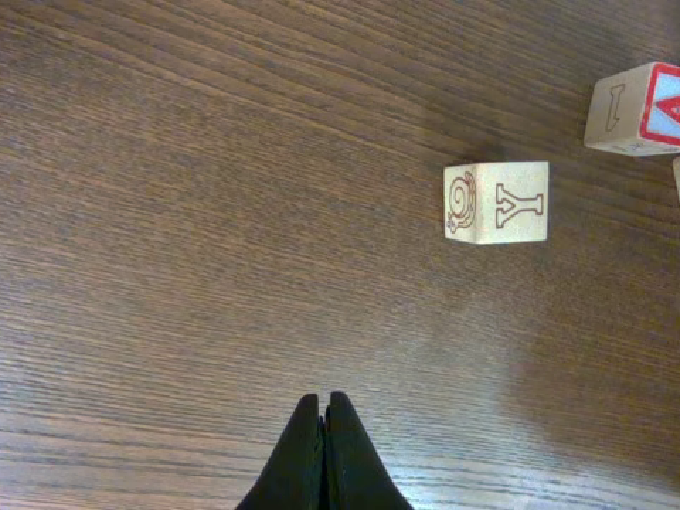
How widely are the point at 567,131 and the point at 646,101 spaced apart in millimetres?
34

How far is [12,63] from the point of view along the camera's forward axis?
0.534ft

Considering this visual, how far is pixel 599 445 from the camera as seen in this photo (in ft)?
0.769

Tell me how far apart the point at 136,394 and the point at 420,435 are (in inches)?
4.97

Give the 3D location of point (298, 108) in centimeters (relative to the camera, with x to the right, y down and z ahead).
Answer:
(-1.7, -5.9, 18.5)

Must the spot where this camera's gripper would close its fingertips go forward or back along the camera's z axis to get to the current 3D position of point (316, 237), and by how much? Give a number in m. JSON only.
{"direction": "forward", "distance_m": 0.097}

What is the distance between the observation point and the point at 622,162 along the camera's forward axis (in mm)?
217

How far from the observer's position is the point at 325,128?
18.8 cm

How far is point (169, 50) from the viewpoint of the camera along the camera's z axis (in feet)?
0.567

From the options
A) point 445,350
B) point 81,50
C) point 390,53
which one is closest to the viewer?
point 81,50

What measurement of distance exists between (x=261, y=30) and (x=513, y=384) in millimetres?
192

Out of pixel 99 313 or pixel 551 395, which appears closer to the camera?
pixel 99 313

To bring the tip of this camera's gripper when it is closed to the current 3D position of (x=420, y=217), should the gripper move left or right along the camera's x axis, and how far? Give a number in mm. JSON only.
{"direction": "right", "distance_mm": 38}

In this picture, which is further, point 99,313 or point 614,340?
point 614,340

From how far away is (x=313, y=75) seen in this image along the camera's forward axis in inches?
7.26

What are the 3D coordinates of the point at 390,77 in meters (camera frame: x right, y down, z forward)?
(0.021, -0.073, 0.191)

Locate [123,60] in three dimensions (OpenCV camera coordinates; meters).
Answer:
(-0.081, -0.073, 0.170)

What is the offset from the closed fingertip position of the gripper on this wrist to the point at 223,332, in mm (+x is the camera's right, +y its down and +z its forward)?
(-45, -2, 94)

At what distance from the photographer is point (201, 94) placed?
0.581 ft

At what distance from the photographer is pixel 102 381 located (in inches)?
7.18

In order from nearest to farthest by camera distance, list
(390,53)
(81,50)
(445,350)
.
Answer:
(81,50) < (390,53) < (445,350)

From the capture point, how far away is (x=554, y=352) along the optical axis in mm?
222

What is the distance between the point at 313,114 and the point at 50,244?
0.114m

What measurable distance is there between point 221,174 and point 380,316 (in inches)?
3.53

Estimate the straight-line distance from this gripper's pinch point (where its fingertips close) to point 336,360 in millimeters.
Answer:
106

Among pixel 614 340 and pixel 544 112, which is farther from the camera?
pixel 614 340

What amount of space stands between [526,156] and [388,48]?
77 millimetres
